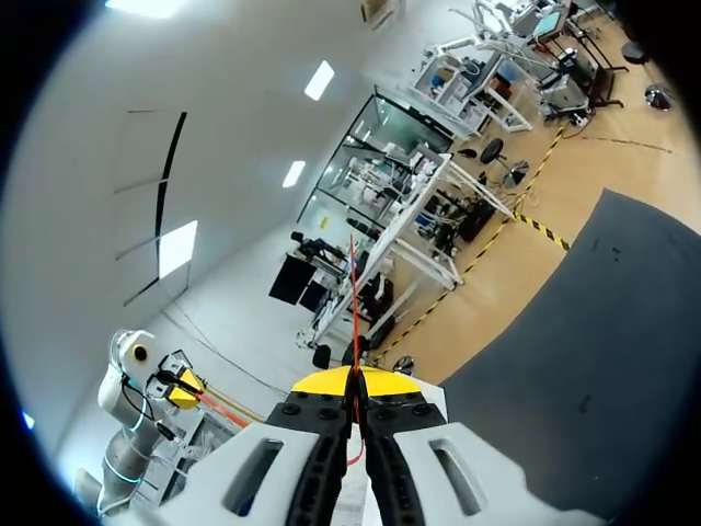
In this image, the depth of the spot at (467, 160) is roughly 3.31 m.
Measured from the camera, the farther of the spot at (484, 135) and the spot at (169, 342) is the spot at (484, 135).
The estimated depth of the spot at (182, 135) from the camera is 1.34 m.
